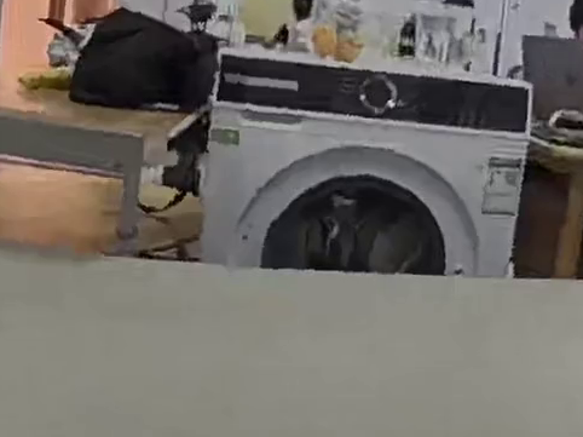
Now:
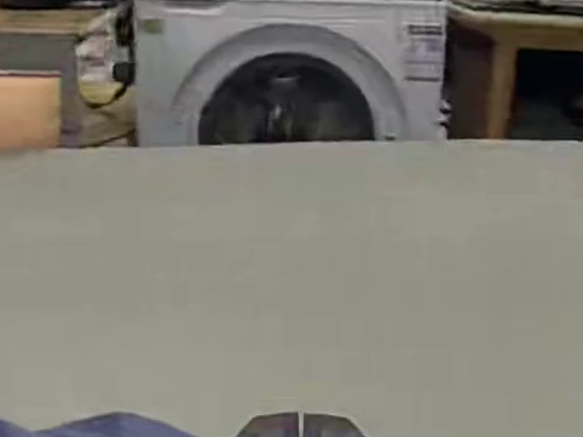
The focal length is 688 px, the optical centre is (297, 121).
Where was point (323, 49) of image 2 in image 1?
[401, 174]
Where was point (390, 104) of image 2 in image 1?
[462, 235]
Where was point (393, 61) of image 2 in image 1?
[471, 192]
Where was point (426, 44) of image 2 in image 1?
[505, 176]
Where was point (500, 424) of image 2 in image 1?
out of view
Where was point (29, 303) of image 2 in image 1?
[117, 436]
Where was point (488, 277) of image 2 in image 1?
out of view
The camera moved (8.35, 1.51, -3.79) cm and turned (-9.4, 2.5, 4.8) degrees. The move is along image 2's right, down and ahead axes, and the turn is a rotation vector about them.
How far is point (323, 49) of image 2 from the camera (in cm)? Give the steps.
In image 1: (401, 174)
Lens distortion: small
With the camera's turn undone = (401, 174) rotated by (9.4, -2.5, -4.8) degrees = (370, 53)
Disparity in x = 370 − 323 = 47 px
Pixels from centre = 370 − 297 = 73 px
Depth = (focal length × move right − pixels from centre × move ahead) / disparity = (688 × 8.35 − 73 × (-3.79)) / 47 = (5744.8 − (-276.67)) / 47 = 6021.47 / 47 = 128.1 cm
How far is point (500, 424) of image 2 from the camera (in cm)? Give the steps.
In image 1: out of view, so can't triangulate
Depth ≈ 40.2 cm
